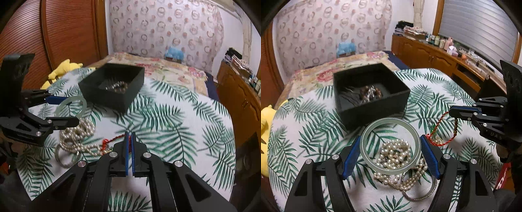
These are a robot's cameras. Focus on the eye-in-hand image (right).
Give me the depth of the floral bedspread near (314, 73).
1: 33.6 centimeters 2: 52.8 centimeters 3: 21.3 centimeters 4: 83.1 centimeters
4
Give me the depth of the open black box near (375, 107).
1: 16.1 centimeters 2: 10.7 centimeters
1
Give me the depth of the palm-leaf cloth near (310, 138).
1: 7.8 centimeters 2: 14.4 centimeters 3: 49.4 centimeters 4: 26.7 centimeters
2
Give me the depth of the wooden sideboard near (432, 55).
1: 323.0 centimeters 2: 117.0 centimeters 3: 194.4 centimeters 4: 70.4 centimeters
2
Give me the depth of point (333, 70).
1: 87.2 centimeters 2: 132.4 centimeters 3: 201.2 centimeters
1
